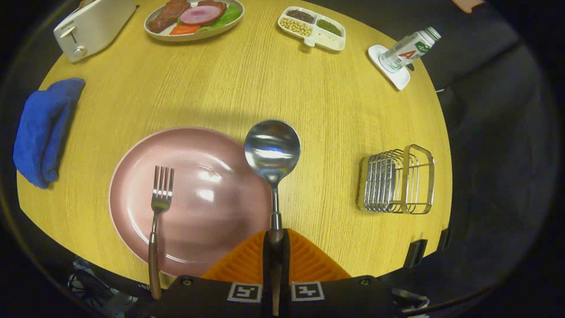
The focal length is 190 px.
Tell me how far into the scene the surface at [203, 146] sits, measured from the camera. I need it in centimeters. No need to be exact. Use a full sentence.
=> From the viewpoint of this photo, the surface at [203, 146] is 22 cm away.
For this image, determine the depth of the surface at [149, 232]. I need it in centimeters. No need to be exact. Use a full sentence.
=> The surface at [149, 232] appears at a camera distance of 18 cm.
Please report the distance between the lens and the surface at [346, 42]. I need it in centimeters. No need to be exact. Use a full sentence.
=> In this image, the depth of the surface at [346, 42] is roughly 38 cm.
How much distance separates the camera from the surface at [130, 230], in centimeters? No need to be exact. Use a full sentence.
=> Judging by eye, the surface at [130, 230] is 17 cm from the camera.
In this picture, how far from the camera is the surface at [182, 129], in centimeters? No need to be exact. Use a full sentence.
=> The range from the camera to the surface at [182, 129] is 20 cm.
distance from camera to the surface at [212, 219], in centimeters? No need to be exact. Use a full sentence.
=> From the viewpoint of this photo, the surface at [212, 219] is 21 cm away.
Say the depth of the surface at [150, 237]. I need it in centimeters. No need to be exact. Use a full sentence.
=> The camera sees the surface at [150, 237] at a depth of 17 cm.
